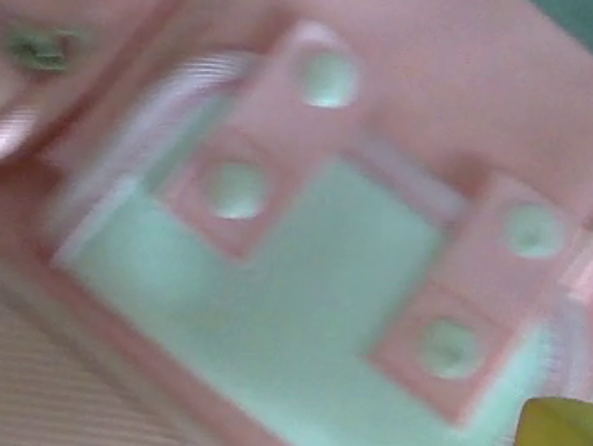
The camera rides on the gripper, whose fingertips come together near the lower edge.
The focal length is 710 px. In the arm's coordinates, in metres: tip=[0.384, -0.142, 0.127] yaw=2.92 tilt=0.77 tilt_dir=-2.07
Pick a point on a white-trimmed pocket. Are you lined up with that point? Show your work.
White-trimmed pocket: pixel (331, 344)
Where the gripper would land, going straight down: (149, 423)
Error right in the image ≈ 0.042 m
Error up in the image ≈ 0.016 m
Image right, in the arm's axes = (cos(yaw), sin(yaw)) = (cos(2.92), sin(2.92)) = (-0.976, 0.220)
Image up, in the arm's axes = (-sin(yaw), cos(yaw)) = (-0.220, -0.976)
Move = error right × image right + error up × image up = 0.042 × (-0.976, 0.220) + 0.016 × (-0.220, -0.976) = (-0.045, -0.006) m
Goal = tip + move = (0.384, -0.142) + (-0.045, -0.006) = (0.339, -0.148) m
Distance to move = √((-0.045)² + (-0.006)²) = 0.045 m
Lined up (within 0.02 m)? 0.045 ≥ 0.02, so no
